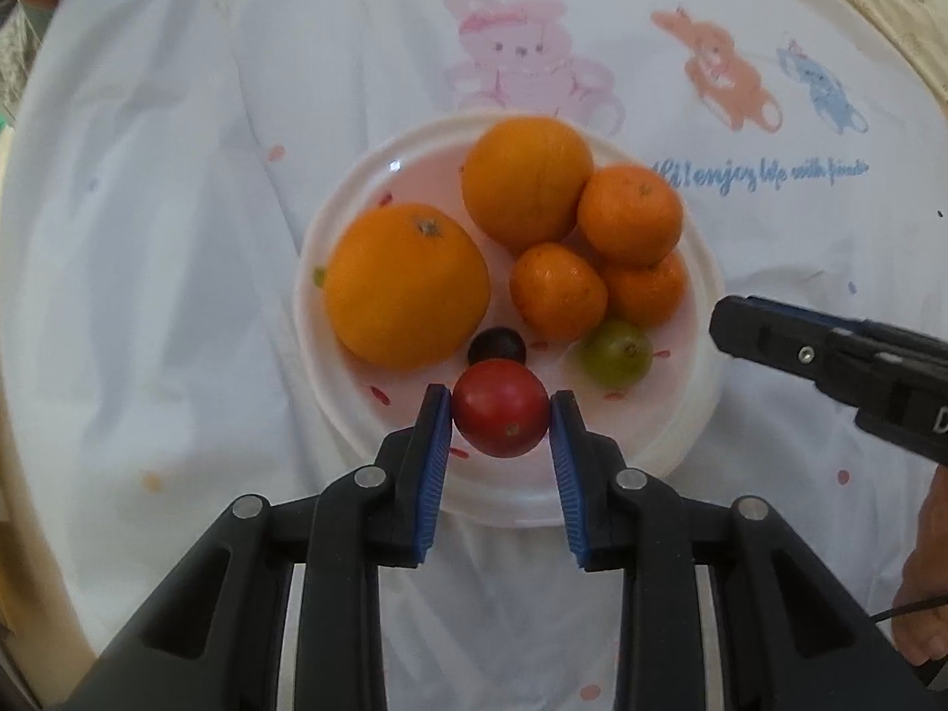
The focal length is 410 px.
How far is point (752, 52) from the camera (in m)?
0.281
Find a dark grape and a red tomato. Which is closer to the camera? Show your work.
Dark grape: pixel (497, 344), depth ≈ 16.8 cm
Red tomato: pixel (499, 417), depth ≈ 10.9 cm
Depths: 10.9 < 16.8
Closer: red tomato
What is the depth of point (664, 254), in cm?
16.2
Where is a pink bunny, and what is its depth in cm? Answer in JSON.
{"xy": [517, 49], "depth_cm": 23.8}
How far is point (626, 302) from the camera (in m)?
0.173
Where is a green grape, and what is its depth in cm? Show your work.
Location: (614, 351)
Edge pixels: (591, 378), (643, 332)
Size in the image = √((643 − 591)² + (378 − 332)²) = 69 px
Real size ≈ 3.0 cm
Distance = focal length × real size ÷ size in the image = 410 × 3.0 ÷ 69 = 17.8 cm
